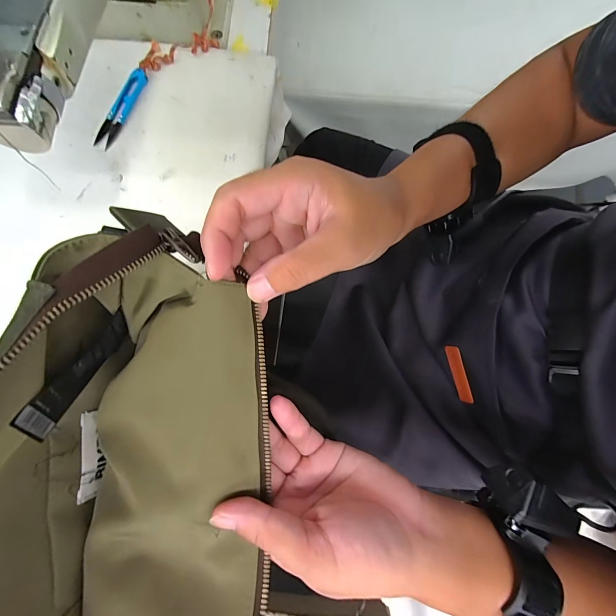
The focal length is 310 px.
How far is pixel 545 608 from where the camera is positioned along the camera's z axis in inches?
7.26

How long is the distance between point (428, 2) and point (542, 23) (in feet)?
1.009

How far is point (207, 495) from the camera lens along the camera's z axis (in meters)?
0.180

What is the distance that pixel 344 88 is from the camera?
75.7 centimetres

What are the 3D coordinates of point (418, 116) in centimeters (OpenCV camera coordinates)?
(23.8, -41.2, 66.0)

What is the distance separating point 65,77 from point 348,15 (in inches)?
28.04

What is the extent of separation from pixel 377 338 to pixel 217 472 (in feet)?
1.061

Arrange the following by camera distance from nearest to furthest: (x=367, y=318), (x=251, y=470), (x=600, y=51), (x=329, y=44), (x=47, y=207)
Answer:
(x=251, y=470)
(x=600, y=51)
(x=47, y=207)
(x=367, y=318)
(x=329, y=44)

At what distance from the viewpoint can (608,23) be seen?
9.10 inches

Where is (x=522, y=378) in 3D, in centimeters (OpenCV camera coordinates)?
(21.2, 6.9, 30.4)

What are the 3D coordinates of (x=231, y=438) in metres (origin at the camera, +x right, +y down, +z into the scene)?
(-0.045, 0.077, 0.182)

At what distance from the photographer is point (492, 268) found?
0.369 meters

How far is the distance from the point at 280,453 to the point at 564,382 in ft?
0.881

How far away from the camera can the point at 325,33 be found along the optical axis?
0.671 metres

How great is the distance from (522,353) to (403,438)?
0.173m

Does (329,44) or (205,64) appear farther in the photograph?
(329,44)

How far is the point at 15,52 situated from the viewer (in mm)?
202

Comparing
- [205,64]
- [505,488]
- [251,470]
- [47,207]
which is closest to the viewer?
[251,470]

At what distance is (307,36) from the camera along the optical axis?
659 millimetres

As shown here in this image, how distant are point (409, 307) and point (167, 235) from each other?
0.355m

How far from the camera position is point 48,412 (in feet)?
0.569

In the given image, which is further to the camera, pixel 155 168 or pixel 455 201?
pixel 155 168

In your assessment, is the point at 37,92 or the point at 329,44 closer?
the point at 37,92
